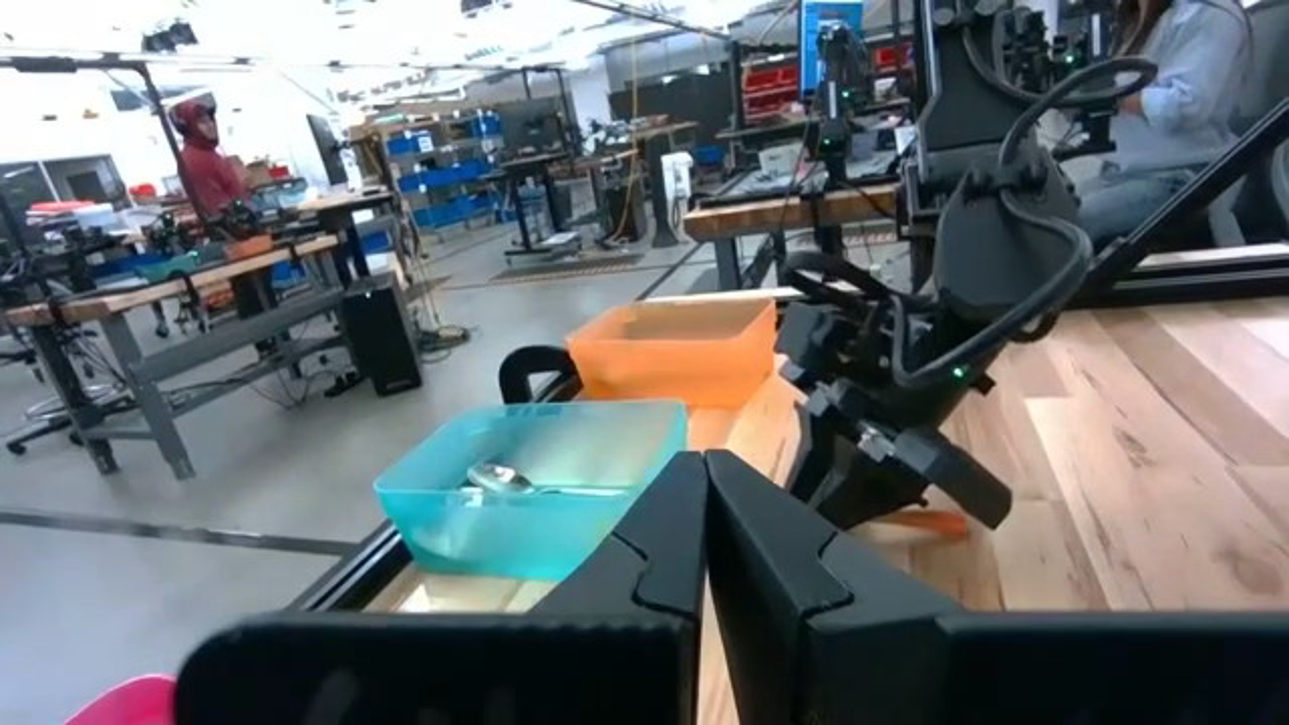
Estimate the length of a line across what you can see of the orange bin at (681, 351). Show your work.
Physical size ≈ 18.8 cm
Opposite edges: (573, 354), (772, 354)
Size in the image = 772 - 573 = 199 px
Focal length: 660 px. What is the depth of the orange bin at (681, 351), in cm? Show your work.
Distance from the camera = focal length * physical size / size in the image = 660 * 18.8 / 199 = 62.4 cm
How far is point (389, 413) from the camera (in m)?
3.281
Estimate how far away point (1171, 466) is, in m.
0.390
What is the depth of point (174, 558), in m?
2.311
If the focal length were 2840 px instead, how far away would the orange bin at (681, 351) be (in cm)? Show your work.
Distance from the camera = focal length * physical size / size in the image = 2840 * 18.8 / 199 = 268.3 cm
